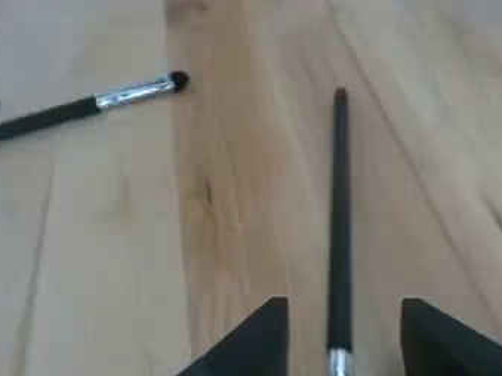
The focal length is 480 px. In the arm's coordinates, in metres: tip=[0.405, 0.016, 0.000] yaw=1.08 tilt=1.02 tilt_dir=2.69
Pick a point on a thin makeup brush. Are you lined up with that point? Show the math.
Thin makeup brush: at (168, 83)
Spot straight below the gripper: (344, 344)
Offset right in the picture ≈ -0.065 m
Offset up in the picture ≈ 0.115 m
Picture right, in the arm's axes = (cos(yaw), sin(yaw)) = (cos(1.08), sin(1.08)) = (0.471, 0.882)
Picture up, in the arm's axes = (-sin(yaw), cos(yaw)) = (-0.882, 0.471)
Move = offset right × picture right + offset up × picture up = -0.065 × (0.471, 0.882) + 0.115 × (-0.882, 0.471) = (-0.132, -0.003) m
New position = tip + move = (0.405, 0.016) + (-0.132, -0.003) = (0.273, 0.013) m
Distance to move = √((-0.132)² + (-0.003)²) = 0.132 m
Lined up (within 0.02 m)? 0.132 ≥ 0.02, so no
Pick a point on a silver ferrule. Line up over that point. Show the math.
Silver ferrule: at (138, 94)
Spot straight below the gripper: (344, 344)
Offset right in the picture ≈ -0.076 m
Offset up in the picture ≈ 0.110 m
Picture right, in the arm's axes = (cos(yaw), sin(yaw)) = (cos(1.08), sin(1.08)) = (0.471, 0.882)
Picture up, in the arm's axes = (-sin(yaw), cos(yaw)) = (-0.882, 0.471)
Move = offset right × picture right + offset up × picture up = -0.076 × (0.471, 0.882) + 0.110 × (-0.882, 0.471) = (-0.133, -0.015) m
New position = tip + move = (0.405, 0.016) + (-0.133, -0.015) = (0.272, 0.001) m
Distance to move = √((-0.133)² + (-0.015)²) = 0.134 m
Lined up to begin with (within 0.02 m)? 0.134 ≥ 0.02, so no
